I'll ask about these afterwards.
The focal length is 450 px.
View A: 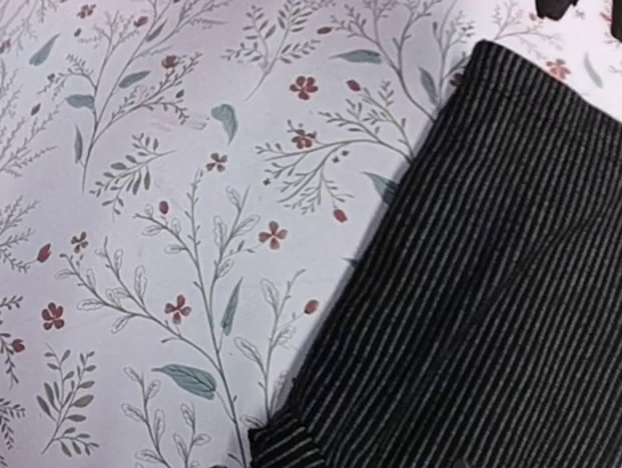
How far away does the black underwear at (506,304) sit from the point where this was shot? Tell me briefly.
Around 20.4 cm.
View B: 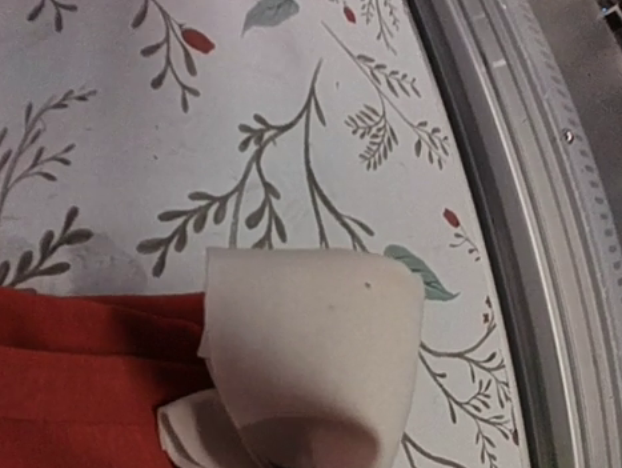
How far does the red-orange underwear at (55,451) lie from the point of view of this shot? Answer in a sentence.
It's about 6.5 cm away.
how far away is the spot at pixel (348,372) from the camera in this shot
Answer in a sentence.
It's 6.6 cm away.
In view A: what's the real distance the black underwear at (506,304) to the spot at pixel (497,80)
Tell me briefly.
Just about 12.9 cm.
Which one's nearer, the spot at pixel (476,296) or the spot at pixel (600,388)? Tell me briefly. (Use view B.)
Closer: the spot at pixel (476,296)
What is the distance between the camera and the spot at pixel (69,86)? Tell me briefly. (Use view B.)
Depth: 9.6 cm.
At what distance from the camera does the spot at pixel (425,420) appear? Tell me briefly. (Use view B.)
12.5 cm or so.
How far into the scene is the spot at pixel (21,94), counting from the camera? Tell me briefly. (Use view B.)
Close to 8.9 cm.
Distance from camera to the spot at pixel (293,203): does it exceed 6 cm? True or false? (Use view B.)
true
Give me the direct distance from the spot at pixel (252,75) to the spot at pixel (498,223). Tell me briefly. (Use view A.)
Straight line: 16.8 cm.
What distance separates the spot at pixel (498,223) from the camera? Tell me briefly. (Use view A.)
Close to 21.7 cm.
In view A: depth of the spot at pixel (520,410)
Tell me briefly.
Somewhere near 18.8 cm.
